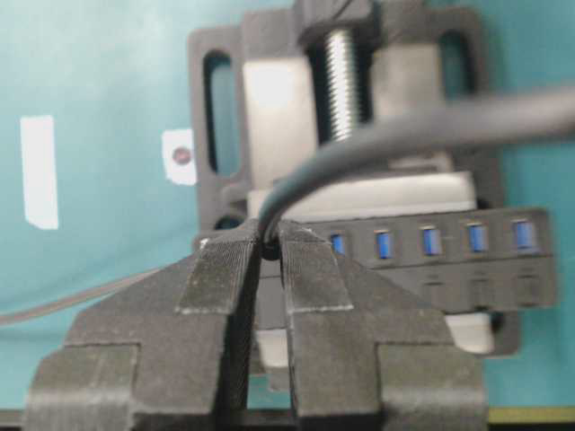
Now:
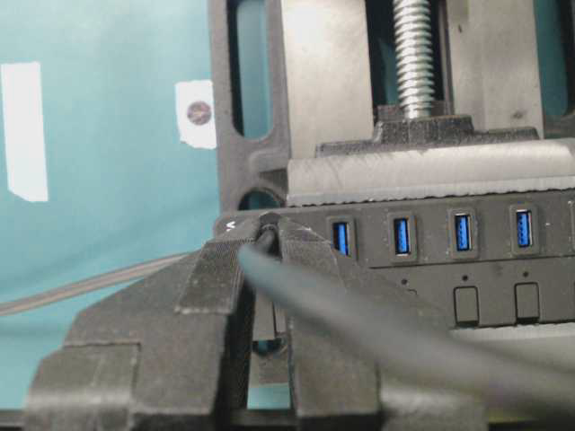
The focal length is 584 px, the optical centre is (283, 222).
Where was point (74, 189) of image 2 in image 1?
[79, 217]
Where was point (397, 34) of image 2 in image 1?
[333, 95]
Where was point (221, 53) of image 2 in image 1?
[199, 108]
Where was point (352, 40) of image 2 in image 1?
[301, 99]
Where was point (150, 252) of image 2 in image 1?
[141, 269]
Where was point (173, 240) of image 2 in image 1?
[161, 258]
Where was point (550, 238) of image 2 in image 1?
[449, 248]
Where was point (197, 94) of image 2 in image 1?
[180, 141]
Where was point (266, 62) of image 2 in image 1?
[235, 115]
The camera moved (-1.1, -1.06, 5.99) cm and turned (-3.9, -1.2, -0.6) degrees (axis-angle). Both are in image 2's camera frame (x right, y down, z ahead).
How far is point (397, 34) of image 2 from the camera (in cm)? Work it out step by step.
In image 1: (333, 95)
Lens distortion: small
Without the rotation = (333, 95) rotated by (3.9, 1.2, 0.6) degrees = (348, 53)
Shift in x = 348 - 397 = -49 px
Pixels from centre = 348 - 283 = 65 px
Depth = (focal length * move right - pixels from centre * move ahead) / shift = (584 * (-1.1) - 65 * 5.99) / (-49) = (-642.4 - 389.35) / (-49) = -1031.75 / (-49) = 21.1 cm
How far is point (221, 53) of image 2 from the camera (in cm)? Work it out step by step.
In image 1: (199, 108)
Lens distortion: small
Without the rotation = (199, 108) rotated by (3.9, 1.2, 0.6) degrees = (212, 66)
Shift in y = 66 - 53 = 13 px
Pixels from centre = 66 - 222 = -156 px
Depth = (focal length * move down - pixels from centre * move ahead) / shift = (584 * (-1.06) - (-156) * 5.99) / 13 = (-619.04 - (-934.44)) / 13 = 315.4 / 13 = 24.3 cm
